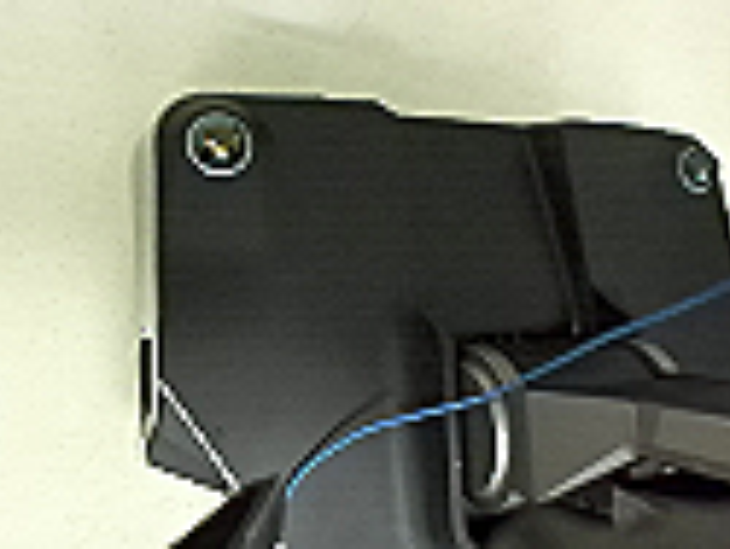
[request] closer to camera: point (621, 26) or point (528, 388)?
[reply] Point (528, 388).
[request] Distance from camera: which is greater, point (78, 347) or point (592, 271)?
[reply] Point (78, 347).
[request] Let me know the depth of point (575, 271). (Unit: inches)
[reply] 21.7 inches.
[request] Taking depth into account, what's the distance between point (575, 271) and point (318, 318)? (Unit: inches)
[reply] 11.1 inches.
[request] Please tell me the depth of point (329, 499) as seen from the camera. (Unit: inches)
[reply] 16.1 inches.
